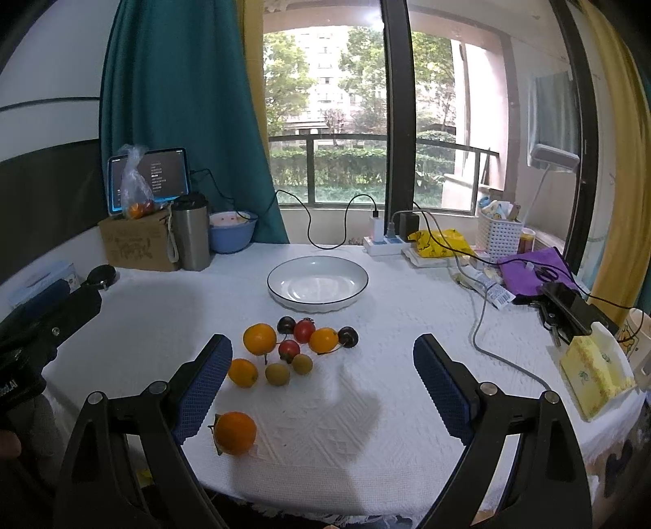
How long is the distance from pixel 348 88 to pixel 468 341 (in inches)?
82.18

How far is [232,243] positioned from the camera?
590 mm

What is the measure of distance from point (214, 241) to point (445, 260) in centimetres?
54.6

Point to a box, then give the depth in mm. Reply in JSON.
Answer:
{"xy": [138, 241], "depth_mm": 479}

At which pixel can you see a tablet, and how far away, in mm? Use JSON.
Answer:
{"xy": [162, 174], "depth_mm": 558}

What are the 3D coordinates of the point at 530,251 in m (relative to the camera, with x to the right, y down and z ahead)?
(0.527, -0.037, 0.469)

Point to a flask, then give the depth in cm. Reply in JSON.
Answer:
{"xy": [191, 232], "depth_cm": 47.5}

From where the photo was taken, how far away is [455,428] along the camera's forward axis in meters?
0.06

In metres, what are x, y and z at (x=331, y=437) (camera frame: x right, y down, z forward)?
(0.009, 0.166, 0.201)

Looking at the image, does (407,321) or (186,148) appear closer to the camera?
(407,321)

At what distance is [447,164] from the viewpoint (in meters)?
1.93

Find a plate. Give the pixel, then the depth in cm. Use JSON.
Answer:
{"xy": [317, 280], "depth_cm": 48.0}

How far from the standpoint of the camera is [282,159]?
202.1 centimetres

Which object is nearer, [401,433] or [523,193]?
[401,433]

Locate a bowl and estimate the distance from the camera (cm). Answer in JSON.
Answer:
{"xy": [231, 232], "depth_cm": 56.5}

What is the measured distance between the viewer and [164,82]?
467 mm

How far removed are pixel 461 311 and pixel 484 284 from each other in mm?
84

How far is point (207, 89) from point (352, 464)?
827 mm

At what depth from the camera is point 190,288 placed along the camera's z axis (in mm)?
452

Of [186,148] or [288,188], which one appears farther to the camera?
[288,188]

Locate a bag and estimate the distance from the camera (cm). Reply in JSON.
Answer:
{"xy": [136, 191], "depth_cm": 47.0}

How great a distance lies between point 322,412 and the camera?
231mm

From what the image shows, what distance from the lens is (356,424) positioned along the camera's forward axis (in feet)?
0.70
